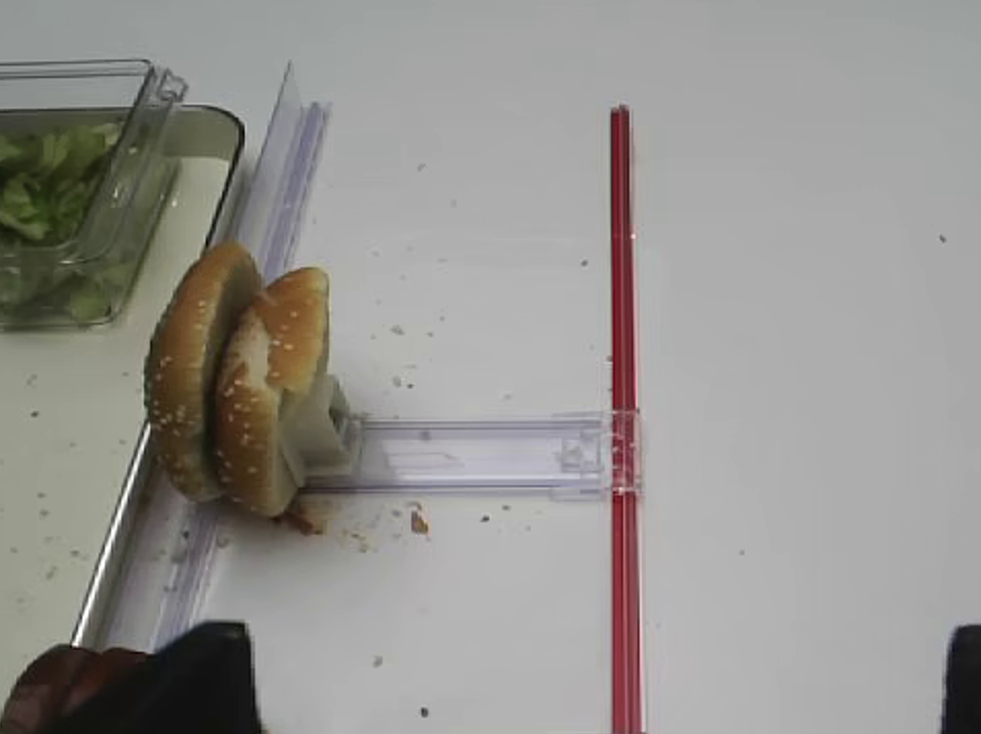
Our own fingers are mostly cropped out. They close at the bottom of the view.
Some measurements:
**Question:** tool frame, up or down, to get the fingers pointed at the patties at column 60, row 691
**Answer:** Down

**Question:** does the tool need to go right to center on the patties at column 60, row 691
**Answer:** No

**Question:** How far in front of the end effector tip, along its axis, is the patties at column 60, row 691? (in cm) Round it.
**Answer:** About 13 cm

